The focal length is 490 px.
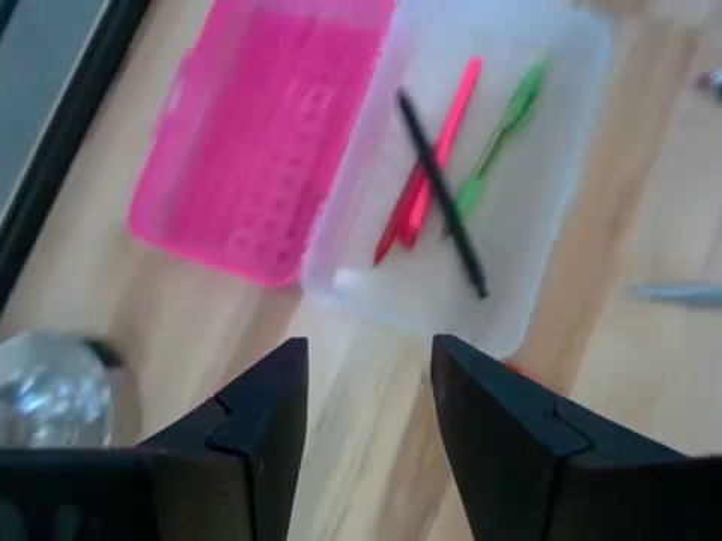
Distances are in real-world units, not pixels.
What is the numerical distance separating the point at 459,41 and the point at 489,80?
3.6 centimetres

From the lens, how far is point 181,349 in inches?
13.24

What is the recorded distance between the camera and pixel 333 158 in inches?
13.42

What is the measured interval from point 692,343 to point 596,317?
51 millimetres

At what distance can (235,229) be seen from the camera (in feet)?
1.125

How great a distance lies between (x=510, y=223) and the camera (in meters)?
0.313

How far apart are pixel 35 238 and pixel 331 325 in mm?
256

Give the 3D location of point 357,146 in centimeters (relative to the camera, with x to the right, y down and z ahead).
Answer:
(-0.3, -7.9, 31.1)

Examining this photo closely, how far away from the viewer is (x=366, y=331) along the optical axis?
0.318 metres

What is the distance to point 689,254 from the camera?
0.972 ft

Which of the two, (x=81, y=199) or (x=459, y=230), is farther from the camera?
(x=81, y=199)

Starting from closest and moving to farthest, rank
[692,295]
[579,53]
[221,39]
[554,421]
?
1. [554,421]
2. [692,295]
3. [579,53]
4. [221,39]

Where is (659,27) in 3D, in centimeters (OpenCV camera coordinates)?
(19.2, -15.6, 32.6)

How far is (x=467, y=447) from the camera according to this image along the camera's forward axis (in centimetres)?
8.6

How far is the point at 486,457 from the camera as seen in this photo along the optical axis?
0.258ft

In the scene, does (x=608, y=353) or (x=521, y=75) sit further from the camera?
(x=521, y=75)

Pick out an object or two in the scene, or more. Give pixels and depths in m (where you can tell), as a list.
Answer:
- clear tray [549, 134]
- dark pen [442, 196]: 0.312 m
- box [415, 286]: 0.314 m

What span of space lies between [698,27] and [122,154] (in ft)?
1.349
